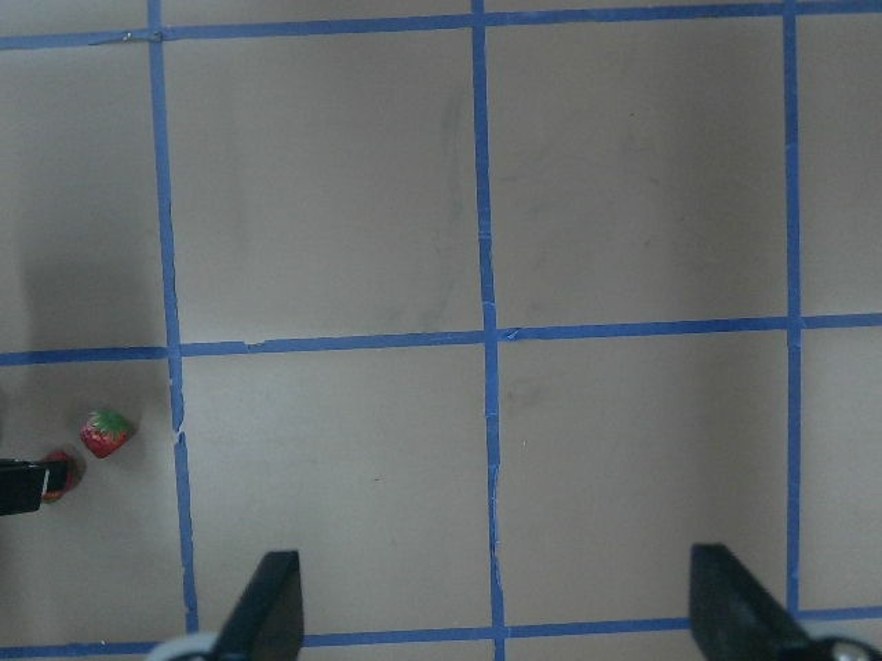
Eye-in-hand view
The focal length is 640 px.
- left or right from the jaws to the small red strawberry near (105, 430): Left.
- forward TCP travel left to the small red strawberry near (105, 430): 0.302m.
